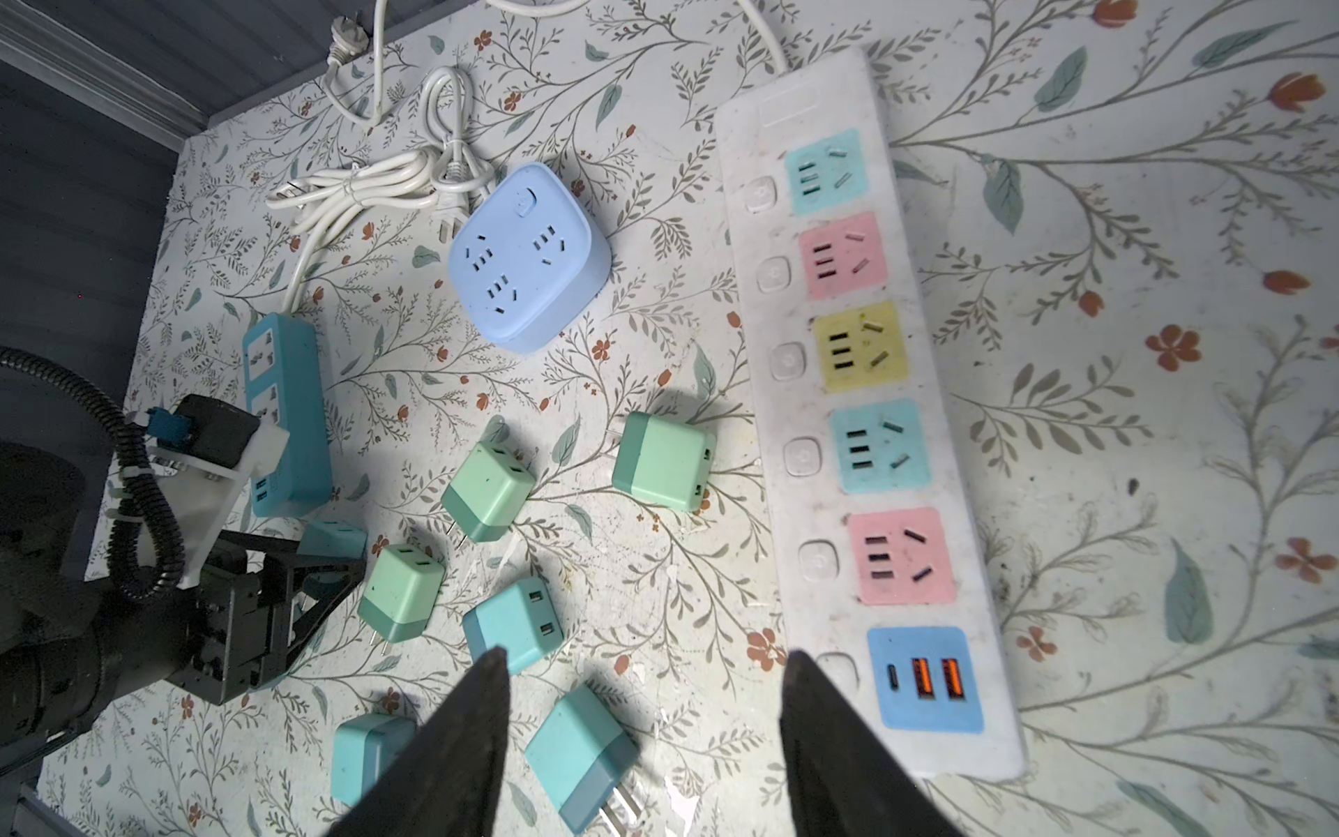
From the camera's viewpoint, would 'go right of the long white plastic power strip' be a good hint for finding the teal plug located at [513, 620]? Answer in JSON.
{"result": "no"}
If this photo were cropped to just its right half, would most of the long white plastic power strip survive the crop? Answer in JSON.
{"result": "yes"}
If a gripper is opened to exactly fit the green plug located at [662, 466] and then used on the long white plastic power strip, would the opening be too narrow or too wide? Answer in JSON.
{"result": "too narrow"}
If a list named the long white plastic power strip as the bulky one and the green plug located at [662, 466] as the compact one, would the list contain an error? Answer in JSON.
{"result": "no"}
